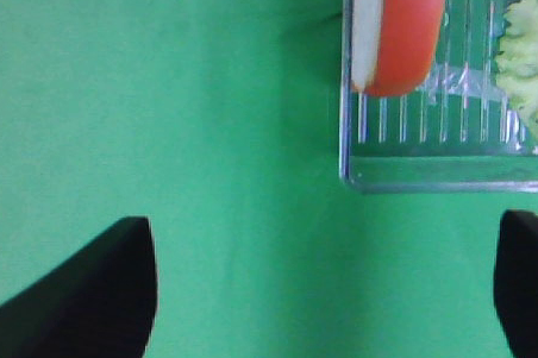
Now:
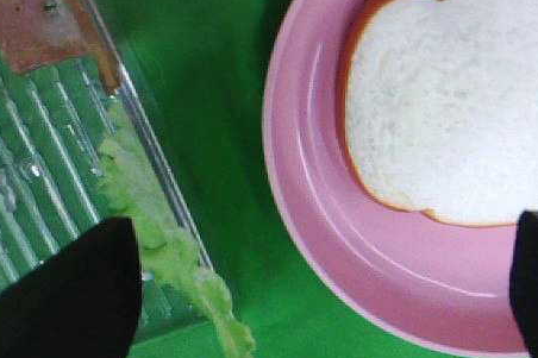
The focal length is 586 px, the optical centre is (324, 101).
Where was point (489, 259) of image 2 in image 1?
out of view
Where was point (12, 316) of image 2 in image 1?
on the gripper
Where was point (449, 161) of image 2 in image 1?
out of view
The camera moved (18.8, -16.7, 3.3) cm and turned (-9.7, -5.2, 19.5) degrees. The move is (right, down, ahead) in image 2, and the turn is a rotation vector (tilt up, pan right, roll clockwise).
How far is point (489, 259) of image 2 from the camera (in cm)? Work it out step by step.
In image 1: out of view, so can't triangulate
Depth by eye ≈ 27.1 cm
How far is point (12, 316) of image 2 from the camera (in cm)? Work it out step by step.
In image 1: it moves with the camera, so can't triangulate
Depth by eye ≈ 8.0 cm
